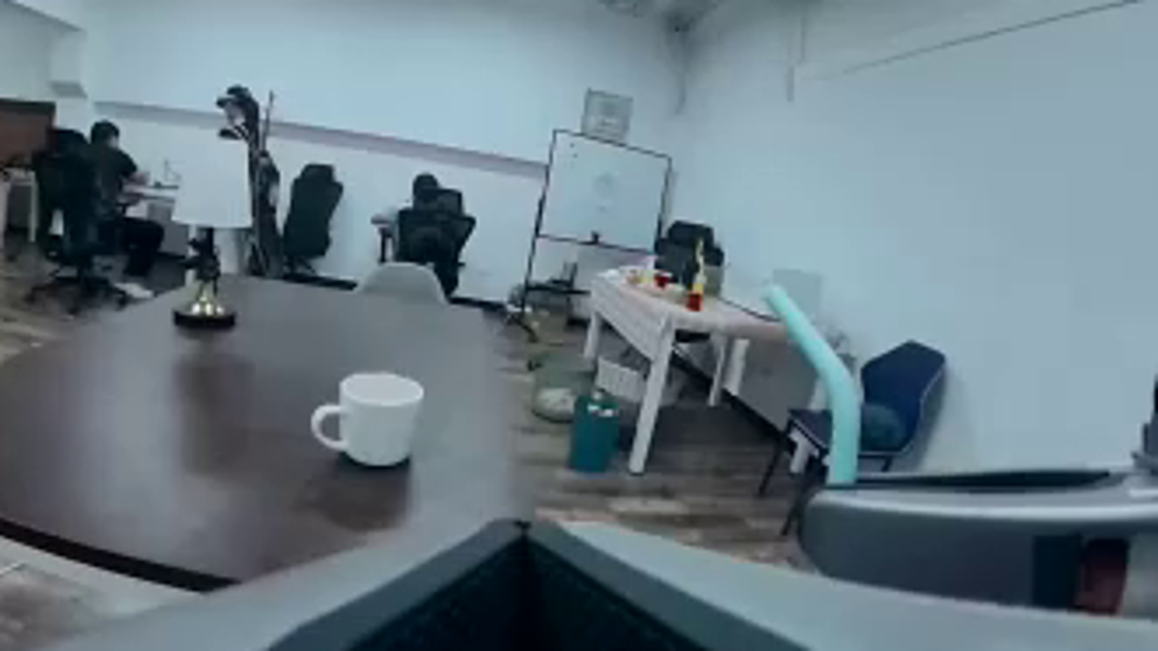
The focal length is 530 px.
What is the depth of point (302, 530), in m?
0.450
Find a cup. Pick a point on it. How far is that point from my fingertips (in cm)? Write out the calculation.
Where the fingertips would meet: pixel (549, 502), depth: about 11.0 cm
Cup: pixel (379, 407), depth: about 57.1 cm
Forward = object depth - fingertip depth = 57.1 - 11.0 = 46.1 cm
Right of the fingertips: about -15.8 cm
Down from the fingertips: about 11.3 cm
Distance = sqrt(forward^2 + right^2 + down^2) = sqrt(46.1^2 + (-15.8)^2 + 11.3^2) = 50.0 cm
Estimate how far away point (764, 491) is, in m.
2.118
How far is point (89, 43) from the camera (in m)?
3.870
